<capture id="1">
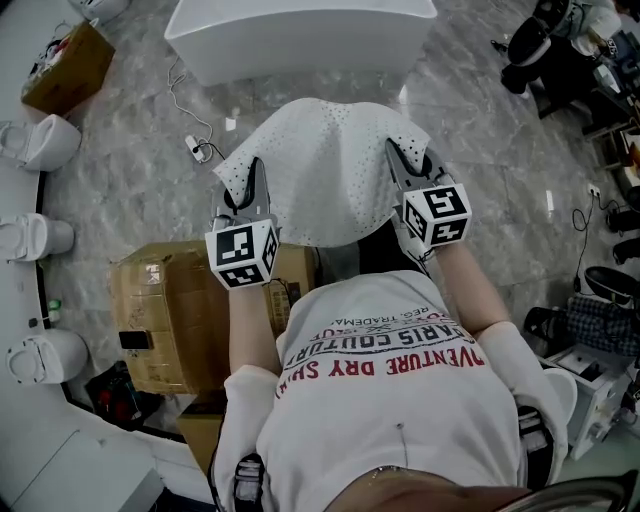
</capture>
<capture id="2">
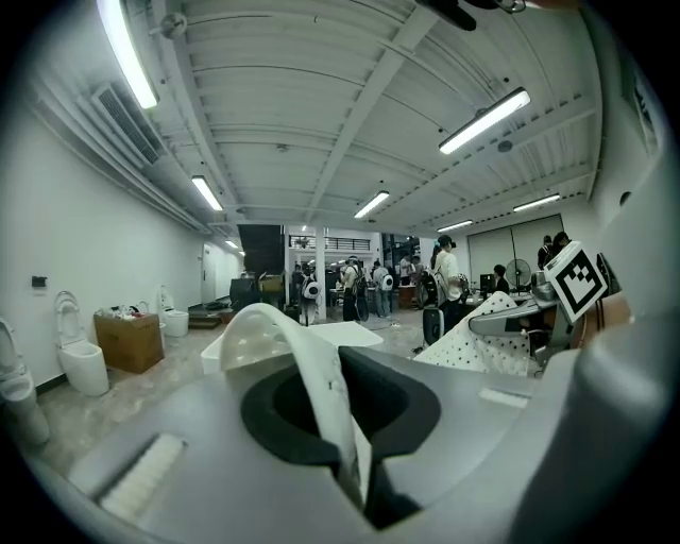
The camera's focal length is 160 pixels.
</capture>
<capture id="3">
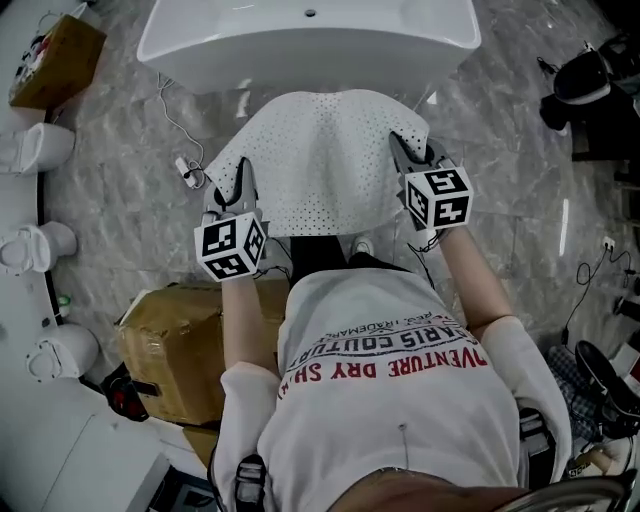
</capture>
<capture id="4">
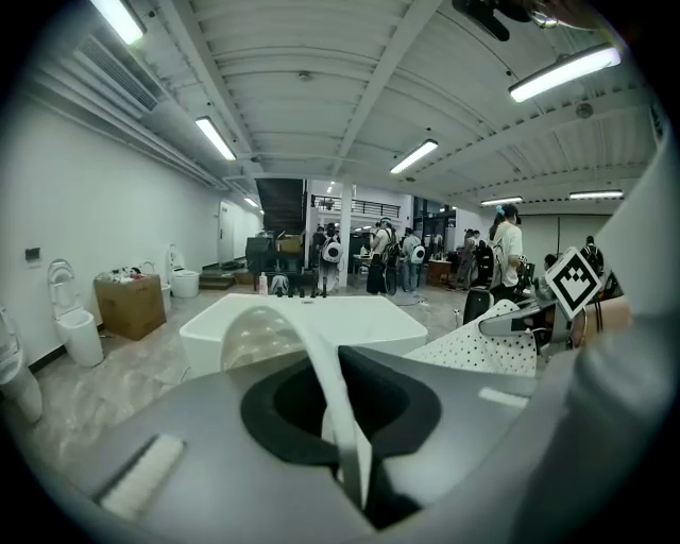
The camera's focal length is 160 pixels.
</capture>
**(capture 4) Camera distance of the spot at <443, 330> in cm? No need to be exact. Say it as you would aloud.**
two hundred four centimetres

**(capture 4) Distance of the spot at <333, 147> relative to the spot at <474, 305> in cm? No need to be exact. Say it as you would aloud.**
three hundred forty-eight centimetres

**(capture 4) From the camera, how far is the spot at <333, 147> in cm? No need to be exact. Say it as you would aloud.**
two hundred seventy-four centimetres

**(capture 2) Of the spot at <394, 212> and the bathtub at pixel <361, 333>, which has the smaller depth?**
the bathtub at pixel <361, 333>

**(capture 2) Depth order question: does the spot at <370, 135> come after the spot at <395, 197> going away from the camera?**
no

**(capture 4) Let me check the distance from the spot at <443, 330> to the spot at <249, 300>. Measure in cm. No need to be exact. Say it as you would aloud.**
two hundred fifty-four centimetres

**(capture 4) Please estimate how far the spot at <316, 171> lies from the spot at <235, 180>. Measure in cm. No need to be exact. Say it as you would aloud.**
two hundred thirty-one centimetres

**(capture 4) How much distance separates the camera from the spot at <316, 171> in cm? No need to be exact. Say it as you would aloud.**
three hundred seventy-seven centimetres

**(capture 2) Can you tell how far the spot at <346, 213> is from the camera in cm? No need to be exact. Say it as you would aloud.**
four hundred forty centimetres

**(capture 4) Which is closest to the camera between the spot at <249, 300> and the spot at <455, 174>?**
the spot at <249, 300>

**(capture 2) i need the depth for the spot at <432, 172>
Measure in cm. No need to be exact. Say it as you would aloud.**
two hundred fifty centimetres

